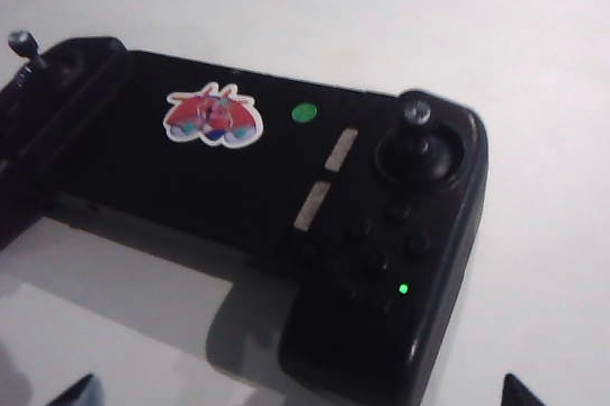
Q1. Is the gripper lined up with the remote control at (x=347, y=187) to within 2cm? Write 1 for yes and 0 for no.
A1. 1

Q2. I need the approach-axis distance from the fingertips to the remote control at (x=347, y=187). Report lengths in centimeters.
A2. Estimated 7.8cm.

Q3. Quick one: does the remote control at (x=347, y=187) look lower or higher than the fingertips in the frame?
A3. The remote control at (x=347, y=187) is higher in the frame.

